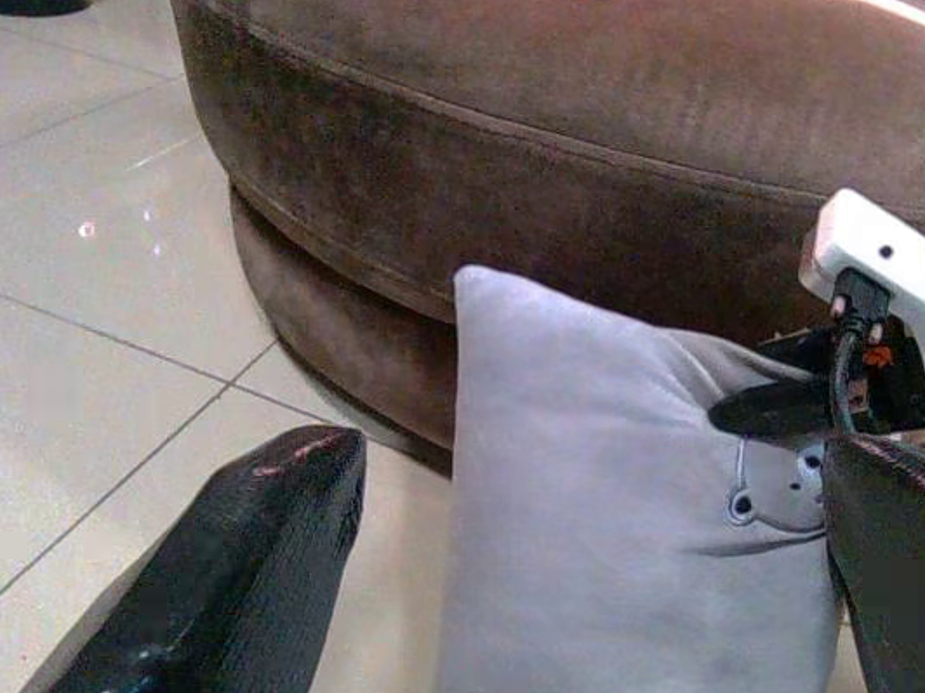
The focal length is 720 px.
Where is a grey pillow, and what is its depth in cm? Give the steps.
Pixel: (638, 636)
Edges: (453, 538), (826, 565)
Size in the image = sqrt((826 - 453)**2 + (565 - 538)**2) = 374 px
Real size ~ 17.7 cm
Distance from the camera = focal length * real size / size in the image = 720 * 17.7 / 374 = 34.1 cm
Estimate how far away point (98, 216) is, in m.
0.87
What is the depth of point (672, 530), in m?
0.32
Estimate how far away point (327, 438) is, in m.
0.09
